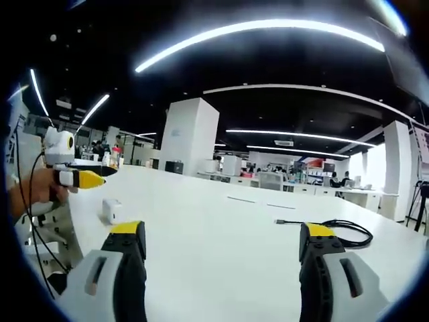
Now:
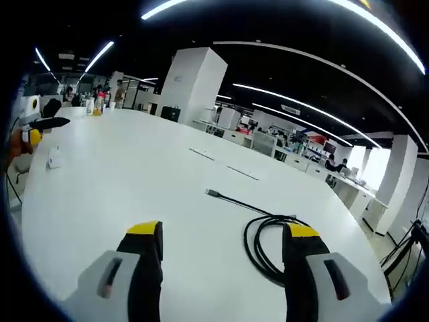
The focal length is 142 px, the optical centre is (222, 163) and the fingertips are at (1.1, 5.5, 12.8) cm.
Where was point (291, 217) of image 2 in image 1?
[336, 220]
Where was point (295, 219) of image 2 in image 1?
[339, 220]
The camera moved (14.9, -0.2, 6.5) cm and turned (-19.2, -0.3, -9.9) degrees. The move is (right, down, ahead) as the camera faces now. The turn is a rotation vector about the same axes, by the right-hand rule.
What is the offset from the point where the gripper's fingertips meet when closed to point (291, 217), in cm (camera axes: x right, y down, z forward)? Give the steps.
Match in image 1: (336, 220)
Lens distortion: too large to triangulate
Estimated depth ≈ 25.2 cm
Right of the camera ≈ 14.2 cm
Down from the camera ≈ 11.2 cm
Offset = (right, down, depth) - fingertips = (14.2, 11.2, 25.2) - (1.1, 5.5, 12.8) = (13.1, 5.7, 12.4) cm
Is that point where the fingertips would close? no
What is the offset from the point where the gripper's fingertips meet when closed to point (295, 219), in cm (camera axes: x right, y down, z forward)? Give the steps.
Match in image 1: (339, 220)
Lens distortion: too large to triangulate
Estimated depth ≈ 24.8 cm
Right of the camera ≈ 15.0 cm
Down from the camera ≈ 11.4 cm
Offset = (right, down, depth) - fingertips = (15.0, 11.4, 24.8) - (1.1, 5.5, 12.8) = (13.9, 5.9, 12.0) cm
Is that point where the fingertips would close? no
